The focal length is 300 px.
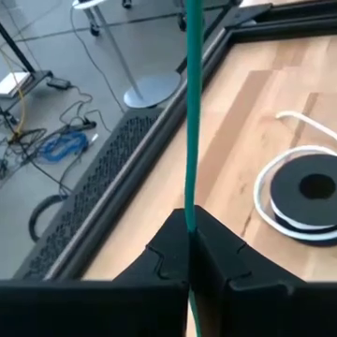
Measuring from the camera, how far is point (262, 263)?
0.07m

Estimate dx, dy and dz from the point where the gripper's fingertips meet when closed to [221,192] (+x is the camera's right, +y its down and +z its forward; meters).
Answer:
(0.045, 0.004, 0.192)

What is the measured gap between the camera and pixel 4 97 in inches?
95.50

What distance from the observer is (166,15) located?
2.77m

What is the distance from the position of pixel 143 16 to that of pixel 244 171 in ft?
10.03

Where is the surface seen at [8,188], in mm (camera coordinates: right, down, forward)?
(-989, 124, 1827)

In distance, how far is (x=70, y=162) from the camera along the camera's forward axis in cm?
175.8

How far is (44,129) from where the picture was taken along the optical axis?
214.6 cm

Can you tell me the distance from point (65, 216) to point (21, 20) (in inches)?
168.13

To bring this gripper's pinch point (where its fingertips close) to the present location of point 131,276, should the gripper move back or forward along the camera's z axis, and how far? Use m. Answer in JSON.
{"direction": "back", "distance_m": 0.050}

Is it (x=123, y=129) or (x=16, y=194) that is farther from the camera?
(x=16, y=194)

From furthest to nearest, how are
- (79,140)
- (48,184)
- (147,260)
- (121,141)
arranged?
(79,140)
(48,184)
(121,141)
(147,260)

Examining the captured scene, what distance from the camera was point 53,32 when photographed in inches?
138.61

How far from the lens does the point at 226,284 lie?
6.1 cm

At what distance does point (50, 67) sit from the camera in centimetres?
294.4

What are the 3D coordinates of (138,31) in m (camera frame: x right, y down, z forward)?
(-0.279, -1.247, 2.752)

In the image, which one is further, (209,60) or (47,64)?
(47,64)

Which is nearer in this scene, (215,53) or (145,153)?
(145,153)

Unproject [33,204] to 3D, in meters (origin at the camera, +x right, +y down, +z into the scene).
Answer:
(-0.742, 0.198, 1.632)

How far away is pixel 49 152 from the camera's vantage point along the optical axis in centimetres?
190.6

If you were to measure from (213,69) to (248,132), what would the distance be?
0.488ft

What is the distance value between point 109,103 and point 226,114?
1785 mm

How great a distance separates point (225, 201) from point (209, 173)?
42 mm

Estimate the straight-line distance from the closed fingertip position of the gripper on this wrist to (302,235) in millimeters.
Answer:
164

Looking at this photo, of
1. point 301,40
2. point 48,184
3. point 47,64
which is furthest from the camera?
point 47,64

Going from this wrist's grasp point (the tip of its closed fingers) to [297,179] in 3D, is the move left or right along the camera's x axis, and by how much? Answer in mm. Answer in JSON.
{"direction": "right", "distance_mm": 95}

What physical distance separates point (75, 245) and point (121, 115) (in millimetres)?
1672
